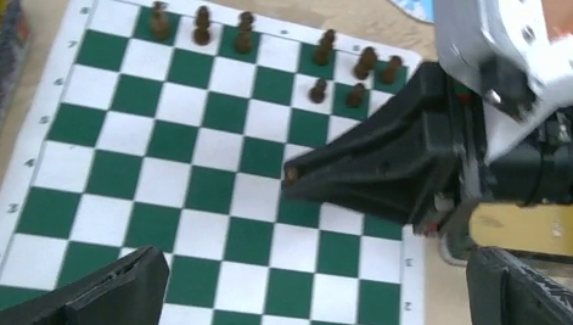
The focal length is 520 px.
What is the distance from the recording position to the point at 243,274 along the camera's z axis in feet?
1.347

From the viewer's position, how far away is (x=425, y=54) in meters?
0.533

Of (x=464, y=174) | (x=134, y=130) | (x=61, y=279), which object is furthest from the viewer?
(x=134, y=130)

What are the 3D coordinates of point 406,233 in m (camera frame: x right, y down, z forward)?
(0.106, 0.062, 0.447)

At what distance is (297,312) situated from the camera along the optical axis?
1.329 ft

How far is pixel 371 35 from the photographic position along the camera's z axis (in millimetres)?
530

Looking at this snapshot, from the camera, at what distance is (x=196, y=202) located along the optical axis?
427 mm

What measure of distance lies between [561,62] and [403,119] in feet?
0.300

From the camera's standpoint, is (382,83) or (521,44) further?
(382,83)

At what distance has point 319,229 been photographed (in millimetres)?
435

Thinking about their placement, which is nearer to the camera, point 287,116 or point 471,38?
point 471,38

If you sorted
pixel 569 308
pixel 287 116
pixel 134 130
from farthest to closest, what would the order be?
pixel 287 116
pixel 134 130
pixel 569 308

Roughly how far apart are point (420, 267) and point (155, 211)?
0.727ft

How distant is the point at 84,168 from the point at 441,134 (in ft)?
0.972

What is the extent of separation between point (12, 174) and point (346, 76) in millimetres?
289

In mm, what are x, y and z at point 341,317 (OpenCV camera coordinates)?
(44, 122, 409)

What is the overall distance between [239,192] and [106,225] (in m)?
0.102

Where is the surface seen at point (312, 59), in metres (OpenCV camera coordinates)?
(0.026, -0.099, 0.502)

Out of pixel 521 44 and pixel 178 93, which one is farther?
pixel 178 93

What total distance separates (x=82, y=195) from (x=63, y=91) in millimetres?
91

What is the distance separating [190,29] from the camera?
1.613ft

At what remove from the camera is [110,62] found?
0.465 meters

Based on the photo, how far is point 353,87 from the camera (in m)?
0.498
